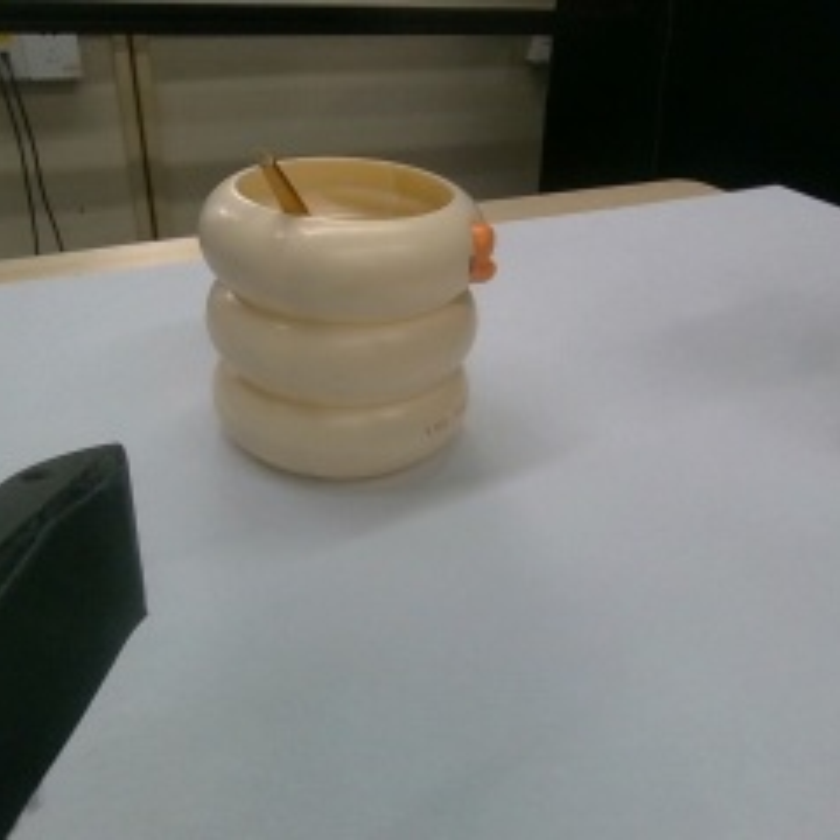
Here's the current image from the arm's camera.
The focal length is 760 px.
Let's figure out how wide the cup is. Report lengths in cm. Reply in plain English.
To grasp the cup, the gripper must open about 9.5 centimetres.
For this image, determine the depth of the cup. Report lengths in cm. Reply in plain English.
Relative to the camera, the cup sits at a depth of 24.4 centimetres.
